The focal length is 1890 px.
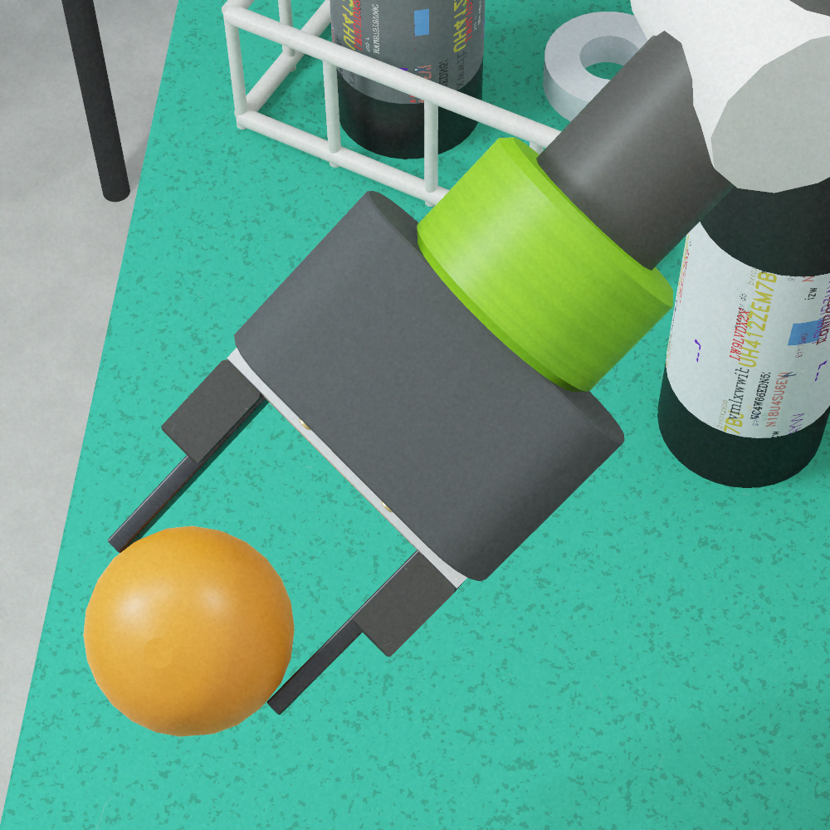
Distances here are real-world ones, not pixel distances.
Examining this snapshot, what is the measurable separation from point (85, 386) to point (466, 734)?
42.26 inches

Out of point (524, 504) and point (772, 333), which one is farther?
point (772, 333)

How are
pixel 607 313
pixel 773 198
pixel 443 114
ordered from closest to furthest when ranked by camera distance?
1. pixel 607 313
2. pixel 773 198
3. pixel 443 114

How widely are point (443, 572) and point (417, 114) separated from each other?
430 millimetres

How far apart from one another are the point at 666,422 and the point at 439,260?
1.139ft

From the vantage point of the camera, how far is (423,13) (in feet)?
2.906

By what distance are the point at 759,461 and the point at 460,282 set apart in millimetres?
345

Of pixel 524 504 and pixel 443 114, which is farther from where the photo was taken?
pixel 443 114

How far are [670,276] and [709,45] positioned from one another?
418 millimetres

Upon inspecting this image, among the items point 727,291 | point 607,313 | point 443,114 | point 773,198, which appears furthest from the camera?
point 443,114

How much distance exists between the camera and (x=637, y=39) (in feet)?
3.240

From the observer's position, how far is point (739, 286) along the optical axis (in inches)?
29.24

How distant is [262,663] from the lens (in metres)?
0.560

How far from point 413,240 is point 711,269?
0.236 meters

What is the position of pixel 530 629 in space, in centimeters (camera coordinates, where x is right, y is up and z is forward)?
(5.0, -9.2, 81.0)

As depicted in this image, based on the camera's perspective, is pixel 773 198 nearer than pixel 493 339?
No

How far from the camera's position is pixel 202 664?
550 millimetres

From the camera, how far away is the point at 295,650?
31.71 inches

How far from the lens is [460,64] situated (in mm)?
925

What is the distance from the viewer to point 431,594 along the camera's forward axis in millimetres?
557

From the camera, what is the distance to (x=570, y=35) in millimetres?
990

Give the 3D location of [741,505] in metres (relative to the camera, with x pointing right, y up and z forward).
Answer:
(0.146, -0.040, 0.845)

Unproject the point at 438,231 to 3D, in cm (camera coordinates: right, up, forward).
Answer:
(0.7, 5.2, 53.3)
